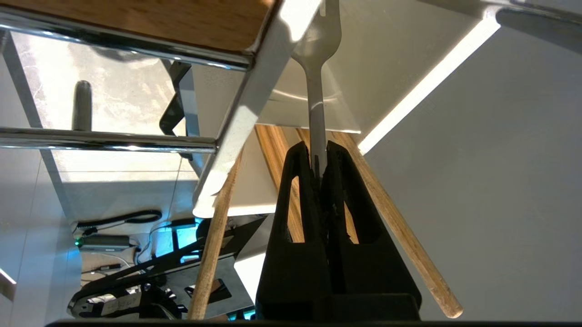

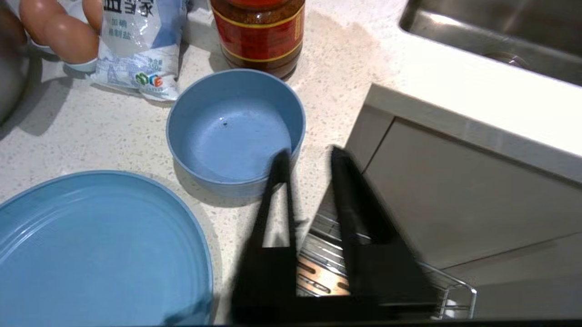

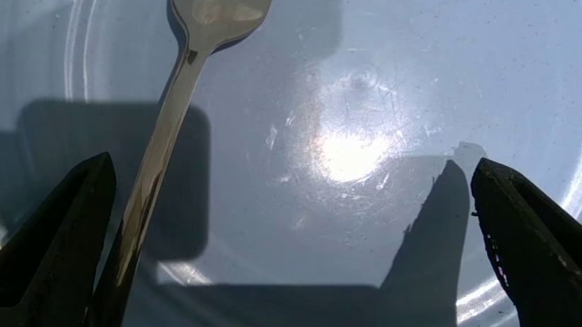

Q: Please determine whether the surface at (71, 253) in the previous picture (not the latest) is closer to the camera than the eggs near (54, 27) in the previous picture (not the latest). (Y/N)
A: Y
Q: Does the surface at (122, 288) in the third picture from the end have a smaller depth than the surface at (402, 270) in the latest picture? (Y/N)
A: N
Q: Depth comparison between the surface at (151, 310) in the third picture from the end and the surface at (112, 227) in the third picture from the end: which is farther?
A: the surface at (112, 227) in the third picture from the end
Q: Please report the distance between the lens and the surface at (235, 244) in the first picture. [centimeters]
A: roughly 40.1 centimeters
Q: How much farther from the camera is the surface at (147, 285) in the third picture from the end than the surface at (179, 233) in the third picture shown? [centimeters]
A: 27.1 centimeters
